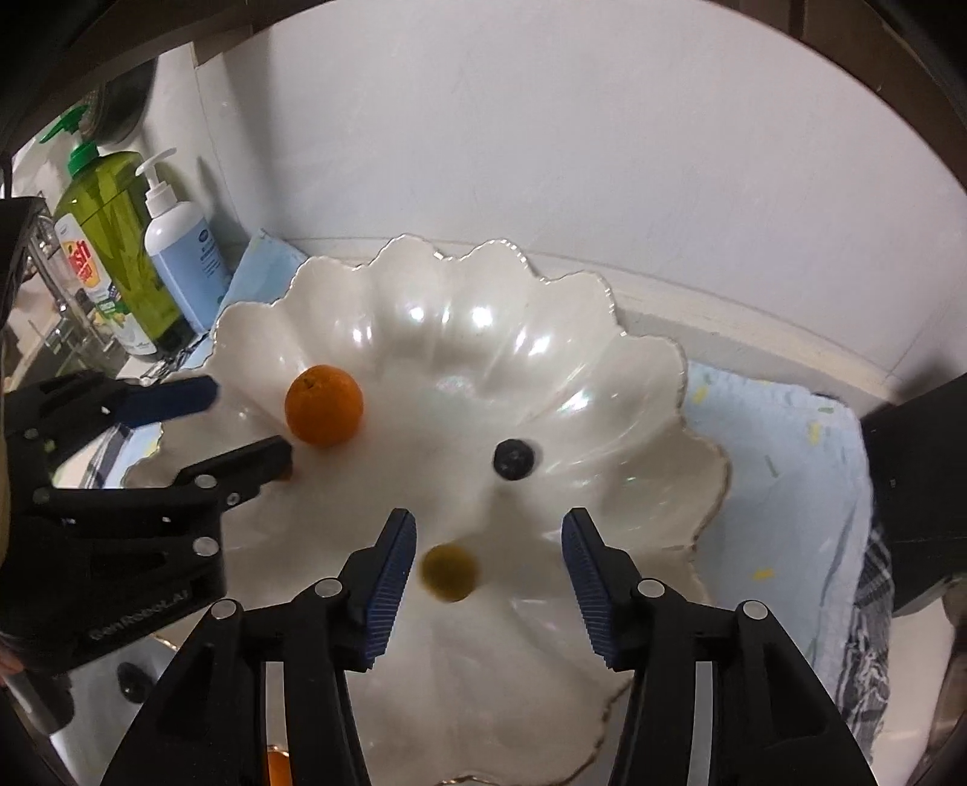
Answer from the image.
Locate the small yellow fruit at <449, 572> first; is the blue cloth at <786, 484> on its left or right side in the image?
Right.
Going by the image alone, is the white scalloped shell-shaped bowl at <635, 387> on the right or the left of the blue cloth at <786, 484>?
Left.
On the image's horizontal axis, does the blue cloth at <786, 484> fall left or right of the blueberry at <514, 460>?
Right.
